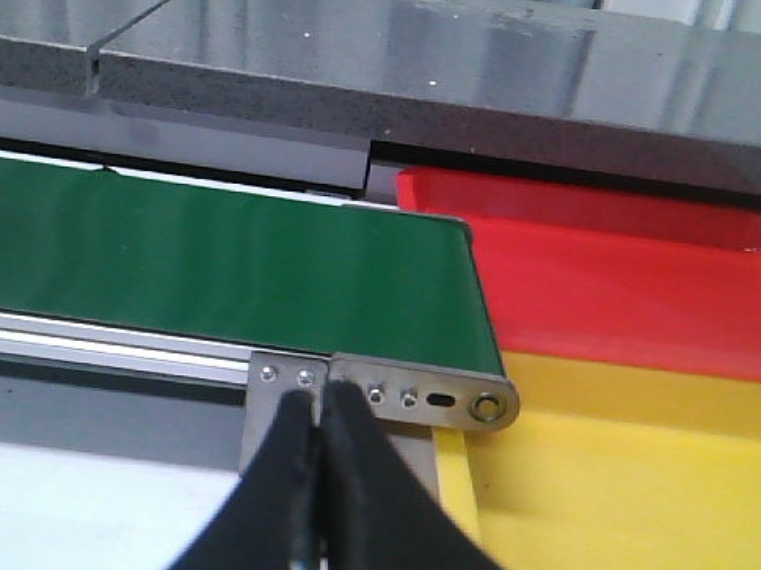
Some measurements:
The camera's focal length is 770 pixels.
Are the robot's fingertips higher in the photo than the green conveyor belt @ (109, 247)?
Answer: no
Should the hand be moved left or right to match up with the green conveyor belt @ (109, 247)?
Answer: left
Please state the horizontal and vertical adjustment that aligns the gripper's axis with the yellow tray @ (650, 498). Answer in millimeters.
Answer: right: 153, down: 172
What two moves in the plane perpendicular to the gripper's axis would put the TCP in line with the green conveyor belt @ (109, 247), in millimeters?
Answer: left: 106, down: 67
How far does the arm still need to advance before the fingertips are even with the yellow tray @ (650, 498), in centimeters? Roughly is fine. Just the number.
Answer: 20
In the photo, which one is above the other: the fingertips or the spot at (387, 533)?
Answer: the fingertips
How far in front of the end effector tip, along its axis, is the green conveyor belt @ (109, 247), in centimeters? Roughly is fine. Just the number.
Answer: 25
